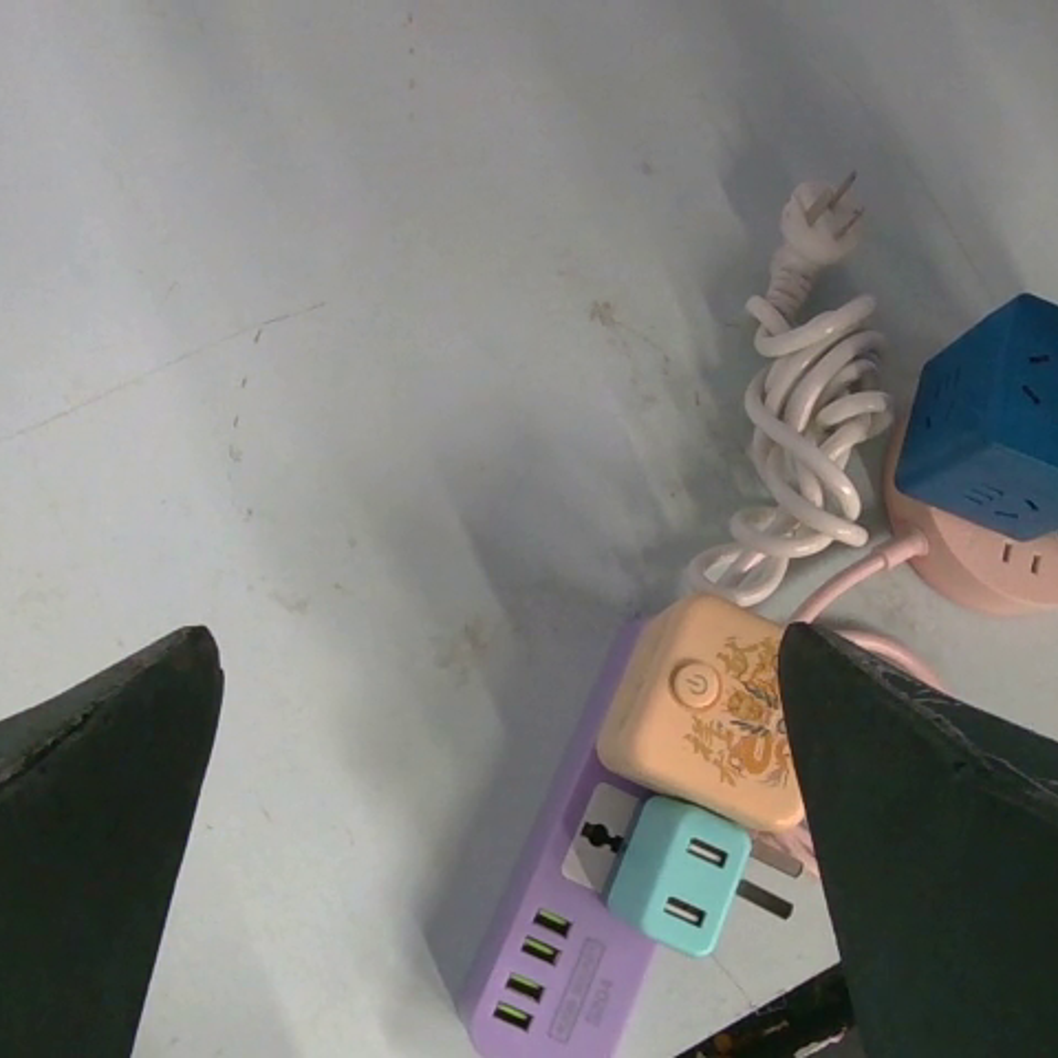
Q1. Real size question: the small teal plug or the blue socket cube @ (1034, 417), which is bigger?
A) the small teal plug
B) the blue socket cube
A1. B

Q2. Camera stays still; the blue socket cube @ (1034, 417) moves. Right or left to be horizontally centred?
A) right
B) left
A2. B

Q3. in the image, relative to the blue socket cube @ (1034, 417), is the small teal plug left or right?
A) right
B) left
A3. B

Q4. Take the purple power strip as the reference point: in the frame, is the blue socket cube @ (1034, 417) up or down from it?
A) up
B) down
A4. A

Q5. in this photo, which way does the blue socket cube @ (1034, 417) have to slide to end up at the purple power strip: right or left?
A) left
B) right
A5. A

